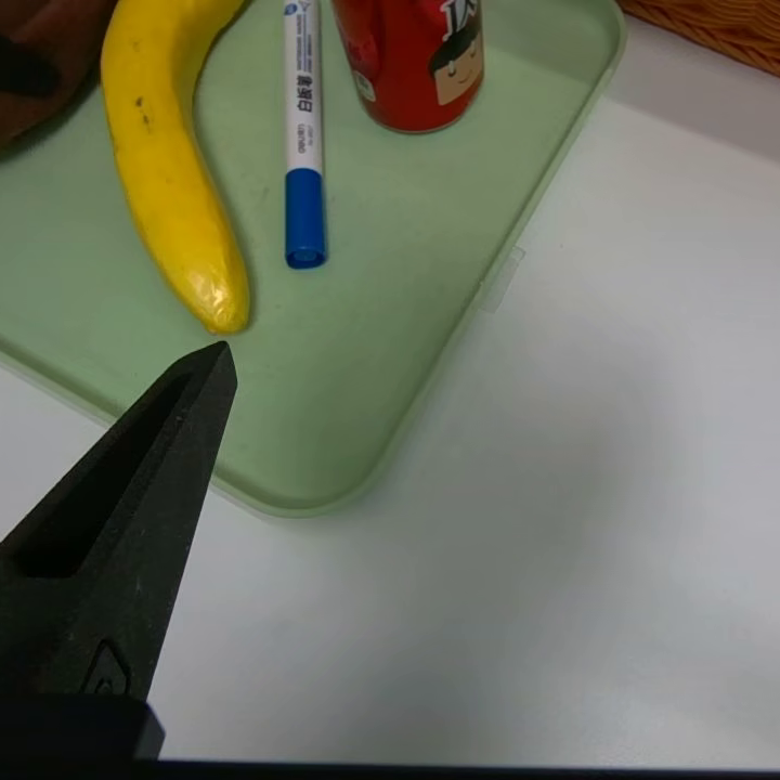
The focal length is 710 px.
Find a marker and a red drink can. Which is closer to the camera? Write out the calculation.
Marker: at (306, 223), depth ≈ 27.8 cm
Red drink can: at (412, 39), depth ≈ 25.3 cm
Depths: 25.3 < 27.8
Closer to the camera: red drink can
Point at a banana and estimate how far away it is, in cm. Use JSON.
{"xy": [161, 34], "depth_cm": 28.7}
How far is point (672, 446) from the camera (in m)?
0.258
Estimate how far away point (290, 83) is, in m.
0.299
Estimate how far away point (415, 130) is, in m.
0.300
